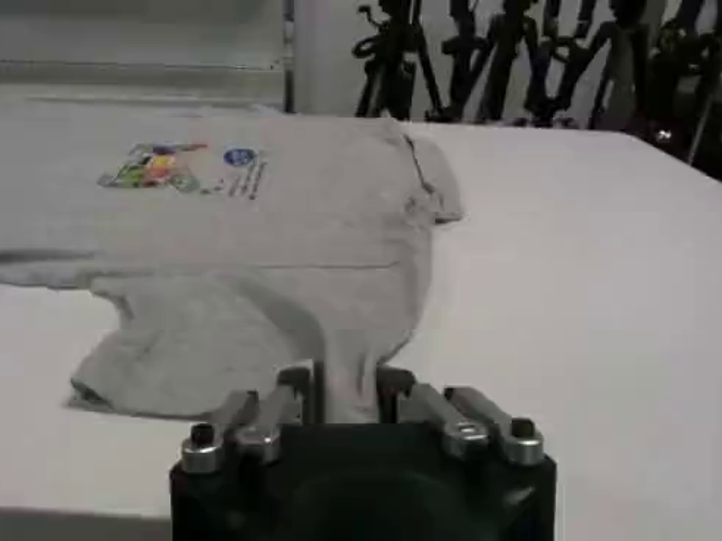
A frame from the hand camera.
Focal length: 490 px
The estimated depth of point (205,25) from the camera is 114.8 centimeters.
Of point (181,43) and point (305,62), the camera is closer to point (181,43).
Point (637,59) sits 115.2 centimeters from the camera.
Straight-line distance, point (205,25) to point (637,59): 101.1 centimeters.
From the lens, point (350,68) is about 148.0 centimeters away.
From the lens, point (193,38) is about 107.9 centimeters away.
